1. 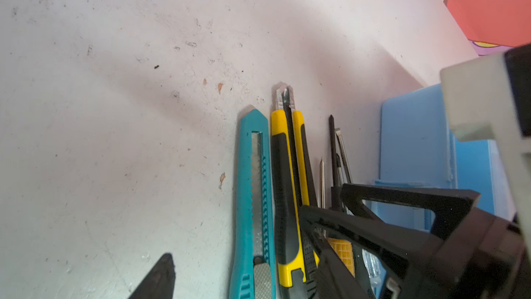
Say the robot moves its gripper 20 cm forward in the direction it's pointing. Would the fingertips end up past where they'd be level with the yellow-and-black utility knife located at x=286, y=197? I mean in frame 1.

yes

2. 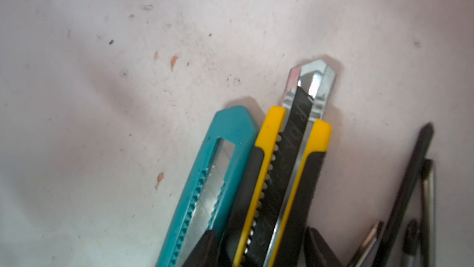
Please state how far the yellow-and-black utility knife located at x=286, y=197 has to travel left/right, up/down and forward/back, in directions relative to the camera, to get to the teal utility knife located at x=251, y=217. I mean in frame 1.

left by 2.6 cm, then down by 1.1 cm, then back by 0.7 cm

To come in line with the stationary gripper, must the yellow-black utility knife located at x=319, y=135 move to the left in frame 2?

yes

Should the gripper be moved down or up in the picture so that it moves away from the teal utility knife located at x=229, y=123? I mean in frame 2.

down

